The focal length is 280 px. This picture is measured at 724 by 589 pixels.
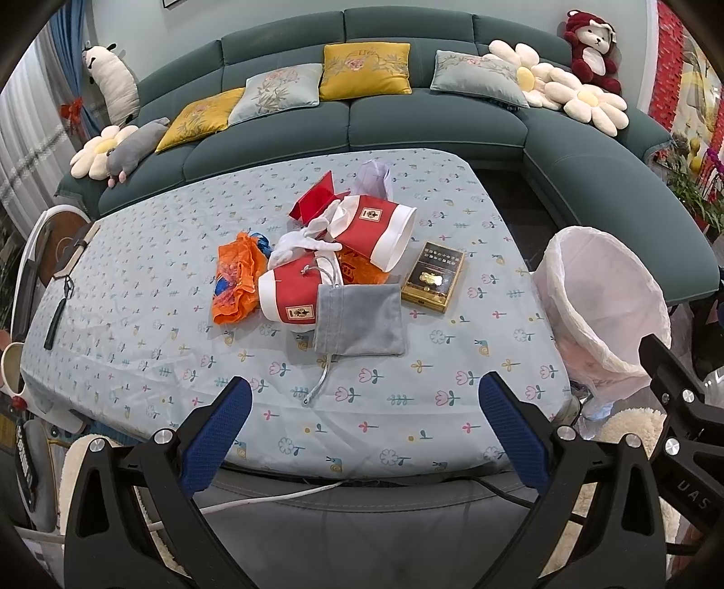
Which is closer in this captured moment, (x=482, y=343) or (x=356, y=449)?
(x=356, y=449)

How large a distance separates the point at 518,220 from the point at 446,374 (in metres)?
1.03

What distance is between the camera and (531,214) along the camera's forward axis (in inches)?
41.24

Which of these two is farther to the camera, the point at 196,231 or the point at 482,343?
the point at 196,231

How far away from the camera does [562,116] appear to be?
0.85 metres

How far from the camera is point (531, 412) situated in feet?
0.24

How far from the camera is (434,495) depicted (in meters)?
0.19

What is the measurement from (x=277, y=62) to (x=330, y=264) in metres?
1.45

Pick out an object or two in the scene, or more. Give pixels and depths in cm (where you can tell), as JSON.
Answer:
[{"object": "teal corner sofa", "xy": [362, 118], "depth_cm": 87.0}, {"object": "mug", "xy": [11, 367]}, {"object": "black-and-gold box", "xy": [433, 277], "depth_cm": 32.0}, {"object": "grey drawstring pouch", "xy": [359, 320], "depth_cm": 27.8}, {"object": "light blue flowered cloth", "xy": [135, 289], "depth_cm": 38.0}, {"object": "white bag", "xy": [601, 304], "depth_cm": 37.9}]

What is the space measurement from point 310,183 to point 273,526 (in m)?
0.53

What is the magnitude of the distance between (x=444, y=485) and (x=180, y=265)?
19.21 inches

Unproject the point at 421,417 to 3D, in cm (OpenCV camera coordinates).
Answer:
(5.4, 11.5, 23.8)

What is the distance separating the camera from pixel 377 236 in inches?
11.41

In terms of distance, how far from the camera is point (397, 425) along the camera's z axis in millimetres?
237

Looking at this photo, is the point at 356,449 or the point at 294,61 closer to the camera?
the point at 356,449

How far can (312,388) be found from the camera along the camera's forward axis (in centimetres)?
26.5

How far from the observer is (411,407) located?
24.6cm

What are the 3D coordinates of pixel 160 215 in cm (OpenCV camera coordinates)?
(-48.8, -19.0, 52.2)
